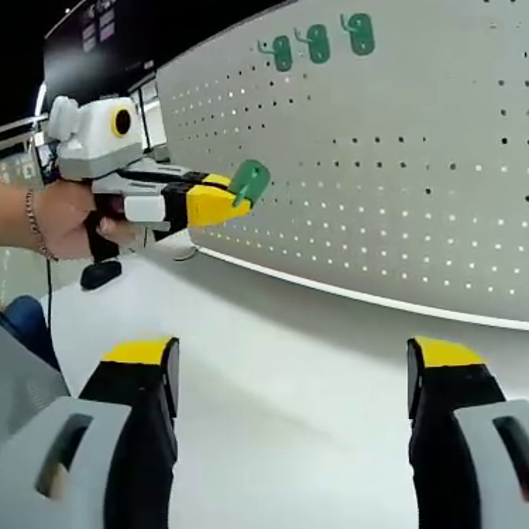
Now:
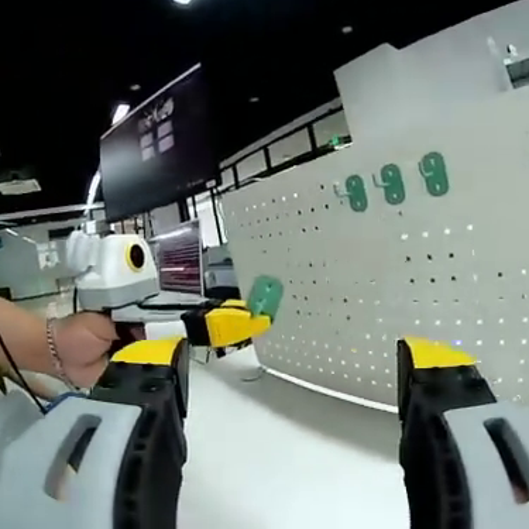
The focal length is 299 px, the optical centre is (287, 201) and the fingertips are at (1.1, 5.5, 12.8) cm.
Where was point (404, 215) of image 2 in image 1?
[328, 76]
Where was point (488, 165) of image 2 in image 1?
[417, 31]
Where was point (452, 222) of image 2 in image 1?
[377, 85]
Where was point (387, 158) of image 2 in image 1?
[314, 20]
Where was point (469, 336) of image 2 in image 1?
[394, 228]
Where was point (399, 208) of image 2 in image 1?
[324, 67]
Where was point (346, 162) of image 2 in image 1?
[274, 24]
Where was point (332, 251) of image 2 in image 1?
[257, 115]
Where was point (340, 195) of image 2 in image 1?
[266, 53]
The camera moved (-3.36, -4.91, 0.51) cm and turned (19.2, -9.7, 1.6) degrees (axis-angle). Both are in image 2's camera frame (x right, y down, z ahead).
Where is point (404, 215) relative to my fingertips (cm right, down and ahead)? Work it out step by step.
Same point in image 1: (328, 76)
Lens distortion: too large to triangulate
Depth by eye ≈ 30.9 cm
Right of the camera ≈ 12.7 cm
Down from the camera ≈ 1.5 cm
Offset = (right, down, depth) - fingertips = (12.7, 1.5, 30.9) - (1.1, 5.5, 12.8) = (11.6, -4.0, 18.1) cm
Between the fingers? no
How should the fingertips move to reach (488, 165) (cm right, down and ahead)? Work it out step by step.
Same point in image 1: (417, 31)
Lens distortion: too large to triangulate
Depth by eye ≈ 23.5 cm
Right of the camera ≈ 19.0 cm
Down from the camera ≈ -3.4 cm
Offset = (right, down, depth) - fingertips = (19.0, -3.4, 23.5) - (1.1, 5.5, 12.8) = (17.9, -8.9, 10.7) cm
Between the fingers? no
